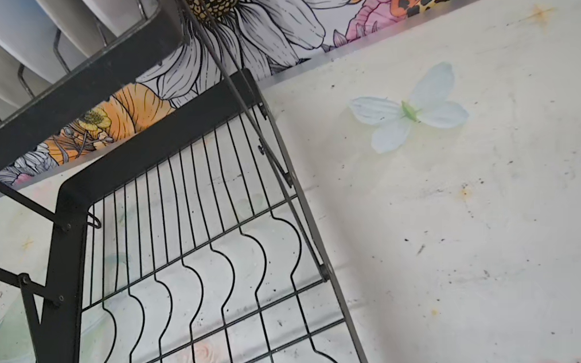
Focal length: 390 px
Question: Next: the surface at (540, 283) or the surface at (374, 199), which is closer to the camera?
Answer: the surface at (540, 283)

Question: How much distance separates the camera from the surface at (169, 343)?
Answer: 0.36 m

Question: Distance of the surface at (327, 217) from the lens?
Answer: 0.38 m

